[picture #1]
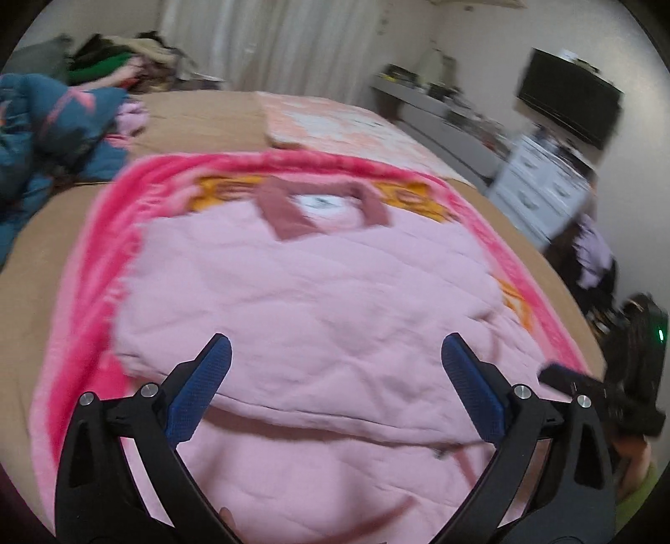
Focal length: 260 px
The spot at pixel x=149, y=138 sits 56.0 cm from the camera.
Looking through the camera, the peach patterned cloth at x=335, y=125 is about 95.8 cm away.
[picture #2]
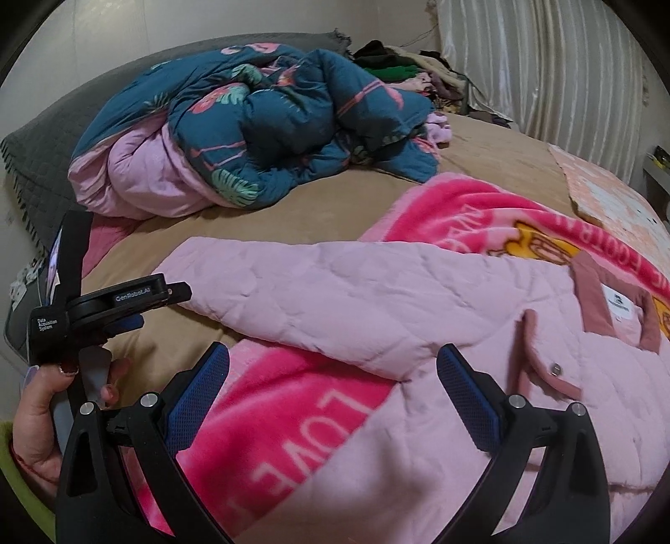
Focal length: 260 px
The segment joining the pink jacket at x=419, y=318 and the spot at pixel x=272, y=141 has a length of 50.7 cm.
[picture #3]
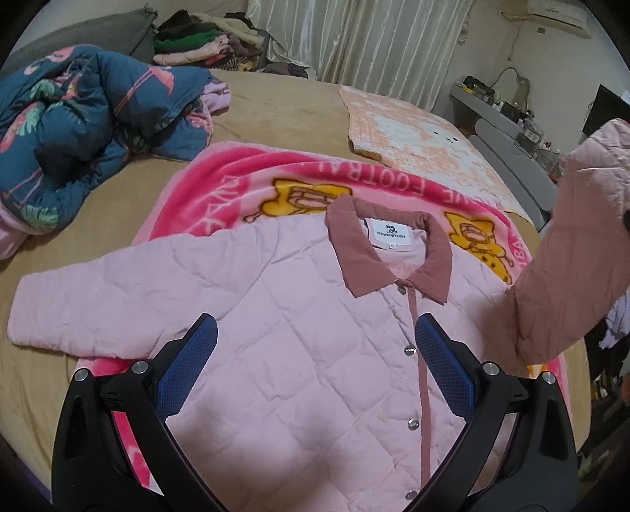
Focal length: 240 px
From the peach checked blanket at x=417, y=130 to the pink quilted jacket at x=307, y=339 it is 104.5 cm.
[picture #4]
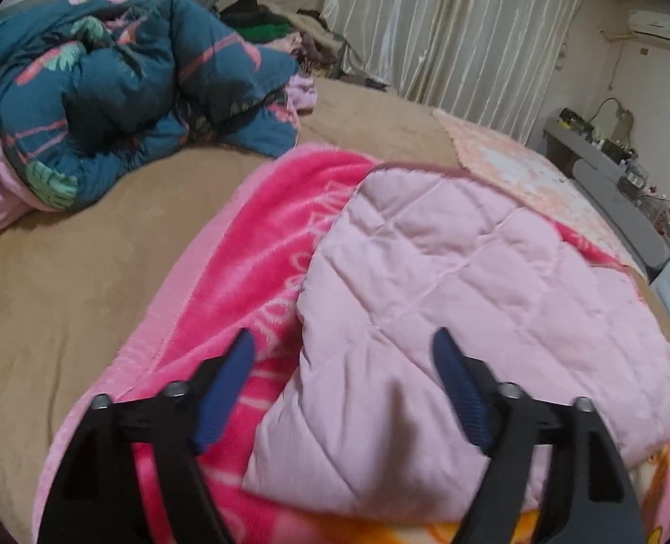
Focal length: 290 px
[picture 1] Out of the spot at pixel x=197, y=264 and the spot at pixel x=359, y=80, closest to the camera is the spot at pixel x=197, y=264.
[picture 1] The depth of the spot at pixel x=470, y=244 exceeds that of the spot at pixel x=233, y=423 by 24.7 cm.
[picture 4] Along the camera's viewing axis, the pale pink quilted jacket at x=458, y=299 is 19.6 cm out.
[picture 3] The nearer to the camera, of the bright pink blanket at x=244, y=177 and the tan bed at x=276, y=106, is the bright pink blanket.
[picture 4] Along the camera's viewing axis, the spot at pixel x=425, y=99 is 203.8 cm out.
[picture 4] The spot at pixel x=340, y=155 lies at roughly 46.0 cm from the camera.
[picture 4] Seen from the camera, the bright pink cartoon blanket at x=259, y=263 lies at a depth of 29.0 cm.
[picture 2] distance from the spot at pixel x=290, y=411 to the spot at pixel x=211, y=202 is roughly 48.8 cm
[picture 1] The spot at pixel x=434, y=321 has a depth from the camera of 26.4 cm.
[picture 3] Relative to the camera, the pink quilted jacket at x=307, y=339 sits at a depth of 27.2 cm.
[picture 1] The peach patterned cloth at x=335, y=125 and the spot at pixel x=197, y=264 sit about 96.2 cm from each other.
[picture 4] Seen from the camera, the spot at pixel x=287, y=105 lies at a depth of 61.3 cm.
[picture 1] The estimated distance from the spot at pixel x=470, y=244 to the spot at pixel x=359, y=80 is 273.0 cm.
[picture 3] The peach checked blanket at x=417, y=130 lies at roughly 93.5 cm from the camera.
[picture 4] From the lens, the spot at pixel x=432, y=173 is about 25.3 cm away.
